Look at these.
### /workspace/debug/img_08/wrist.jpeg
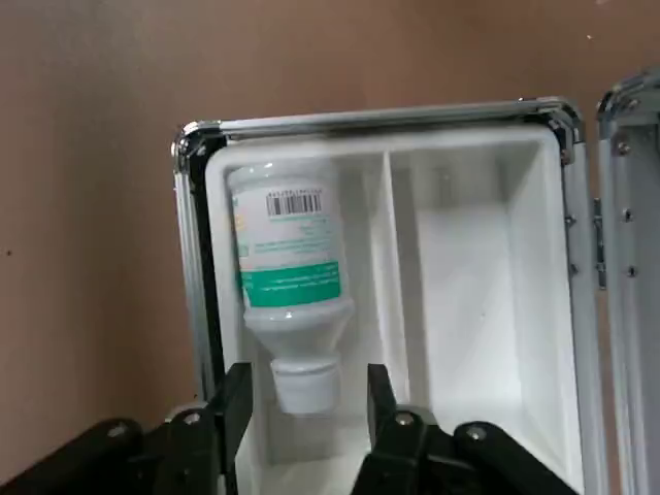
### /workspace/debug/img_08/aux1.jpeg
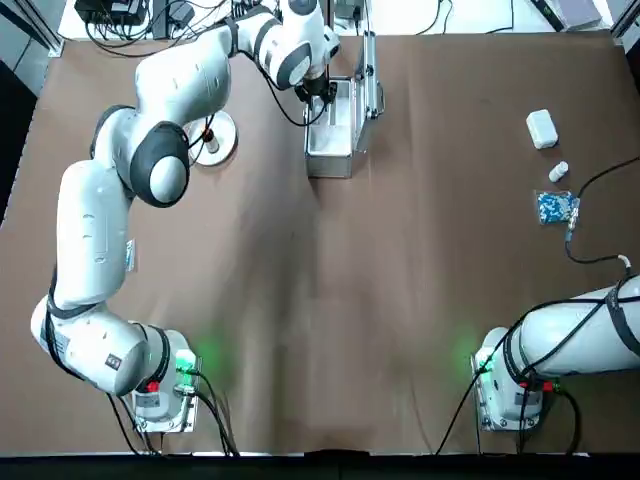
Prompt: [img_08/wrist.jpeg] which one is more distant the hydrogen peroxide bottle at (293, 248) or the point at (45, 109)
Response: The point at (45, 109)

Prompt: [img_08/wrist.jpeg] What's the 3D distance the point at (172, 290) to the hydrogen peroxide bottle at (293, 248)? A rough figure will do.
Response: 153 mm

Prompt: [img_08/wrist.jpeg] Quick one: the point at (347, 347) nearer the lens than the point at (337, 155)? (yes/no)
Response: No

